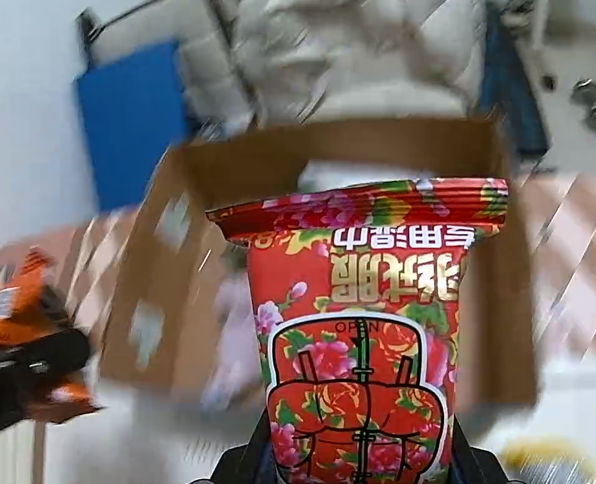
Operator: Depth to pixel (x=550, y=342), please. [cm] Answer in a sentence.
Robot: The estimated depth of pixel (x=550, y=342) from the camera is 28 cm.
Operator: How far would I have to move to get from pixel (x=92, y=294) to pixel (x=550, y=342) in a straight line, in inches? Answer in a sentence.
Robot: A string stretched from pixel (x=92, y=294) to pixel (x=550, y=342) would measure 21 in.
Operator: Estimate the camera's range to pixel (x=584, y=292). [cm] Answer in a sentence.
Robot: The range from the camera to pixel (x=584, y=292) is 29 cm.
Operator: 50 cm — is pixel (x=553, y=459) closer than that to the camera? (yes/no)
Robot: Yes
